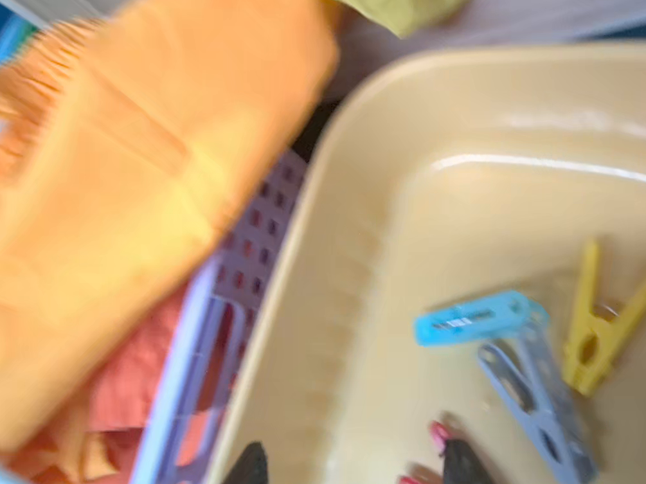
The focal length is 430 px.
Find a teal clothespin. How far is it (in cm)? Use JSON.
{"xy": [477, 318], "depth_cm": 18.6}
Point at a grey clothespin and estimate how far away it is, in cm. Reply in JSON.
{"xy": [538, 411], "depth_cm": 16.9}
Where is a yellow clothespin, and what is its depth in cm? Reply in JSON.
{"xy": [605, 325], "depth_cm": 16.9}
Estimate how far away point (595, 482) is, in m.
0.160
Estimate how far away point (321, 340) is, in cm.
20.8
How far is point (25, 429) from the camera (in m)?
0.175
